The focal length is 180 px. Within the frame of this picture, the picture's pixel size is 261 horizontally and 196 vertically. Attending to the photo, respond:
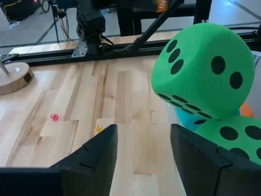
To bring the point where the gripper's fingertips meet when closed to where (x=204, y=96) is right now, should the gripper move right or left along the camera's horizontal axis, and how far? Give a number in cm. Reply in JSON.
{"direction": "right", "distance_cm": 5.7}

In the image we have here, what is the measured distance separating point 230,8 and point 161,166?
3.85 meters

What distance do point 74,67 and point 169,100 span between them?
1.635 ft

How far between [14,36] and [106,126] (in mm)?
3834

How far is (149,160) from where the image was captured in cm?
33.9

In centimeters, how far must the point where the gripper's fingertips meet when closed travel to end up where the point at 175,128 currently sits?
1.9

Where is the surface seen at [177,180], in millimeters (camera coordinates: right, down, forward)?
(83, 144, 307)

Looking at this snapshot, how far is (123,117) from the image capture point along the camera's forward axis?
1.396 feet

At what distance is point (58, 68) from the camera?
2.050 ft

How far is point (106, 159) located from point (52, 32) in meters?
3.80

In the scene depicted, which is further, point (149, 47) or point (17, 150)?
point (149, 47)

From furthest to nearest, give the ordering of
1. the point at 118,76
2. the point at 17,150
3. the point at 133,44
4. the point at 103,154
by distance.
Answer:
the point at 133,44 > the point at 118,76 > the point at 17,150 > the point at 103,154

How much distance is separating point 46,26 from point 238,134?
412.0 cm

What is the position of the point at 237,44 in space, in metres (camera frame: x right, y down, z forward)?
(0.100, -0.049, 0.164)

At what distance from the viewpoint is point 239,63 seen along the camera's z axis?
0.546 feet

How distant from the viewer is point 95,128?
1.341 feet

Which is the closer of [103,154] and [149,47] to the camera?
[103,154]

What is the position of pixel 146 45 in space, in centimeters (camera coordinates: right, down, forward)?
(5.7, -19.2, 64.9)

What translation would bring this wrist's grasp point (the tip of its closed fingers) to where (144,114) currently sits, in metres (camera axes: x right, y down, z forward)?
(0.026, 0.019, 0.319)

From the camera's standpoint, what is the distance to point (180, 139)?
9.0 cm

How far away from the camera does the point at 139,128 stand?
39.9 cm

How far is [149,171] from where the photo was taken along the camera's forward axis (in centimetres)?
32.3

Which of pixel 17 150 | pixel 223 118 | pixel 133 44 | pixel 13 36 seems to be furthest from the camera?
pixel 13 36

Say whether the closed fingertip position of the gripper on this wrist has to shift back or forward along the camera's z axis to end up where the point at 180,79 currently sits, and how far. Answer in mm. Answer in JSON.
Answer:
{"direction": "forward", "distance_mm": 47}

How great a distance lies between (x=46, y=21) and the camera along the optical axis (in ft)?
12.62

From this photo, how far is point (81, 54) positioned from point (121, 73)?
18.7 centimetres

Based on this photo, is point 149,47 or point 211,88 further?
point 149,47
